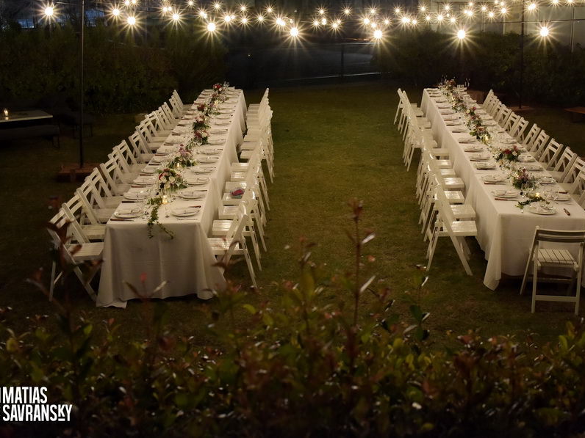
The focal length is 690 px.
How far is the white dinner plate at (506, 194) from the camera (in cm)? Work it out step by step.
Opposite edges: (492, 193), (518, 194)
Physical size ≈ 28.3 cm
Apparent size = √((518 - 492)² + (194 - 193)²) = 26 px
Depth = focal length · physical size / apparent size = 690 · 28.3 / 26 = 751.0 cm
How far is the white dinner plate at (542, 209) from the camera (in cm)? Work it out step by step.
Opposite edges: (525, 209), (555, 209)
Physical size ≈ 31.0 cm
Apparent size = 555 - 525 = 30 px
Depth = focal length · physical size / apparent size = 690 · 31.0 / 30 = 713.0 cm
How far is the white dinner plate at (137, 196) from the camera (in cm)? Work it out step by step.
Opposite edges: (123, 196), (149, 196)
Physical size ≈ 28.7 cm
Apparent size = 149 - 123 = 26 px
Depth = focal length · physical size / apparent size = 690 · 28.7 / 26 = 761.7 cm
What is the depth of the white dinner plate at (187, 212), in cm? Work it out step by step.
Opposite edges: (170, 213), (199, 211)
Physical size ≈ 28.9 cm
Apparent size = √((199 - 170)² + (213 - 211)²) = 29 px
Depth = focal length · physical size / apparent size = 690 · 28.9 / 29 = 687.6 cm
